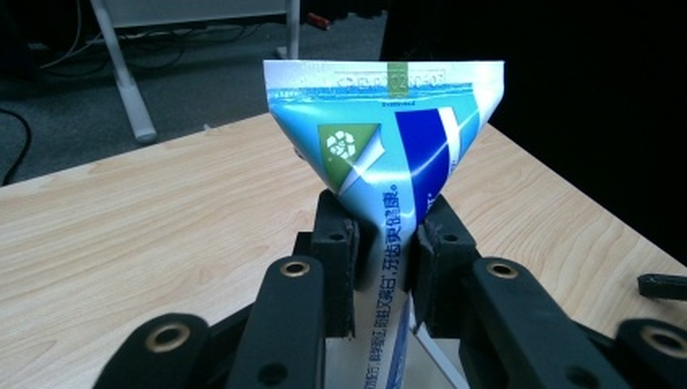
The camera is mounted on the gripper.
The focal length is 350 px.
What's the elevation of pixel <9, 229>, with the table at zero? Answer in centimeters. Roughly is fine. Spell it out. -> Zero centimetres.
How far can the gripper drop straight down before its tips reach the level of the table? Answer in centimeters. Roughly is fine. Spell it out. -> Nineteen centimetres.
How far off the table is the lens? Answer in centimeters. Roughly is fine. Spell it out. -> Twenty-eight centimetres.
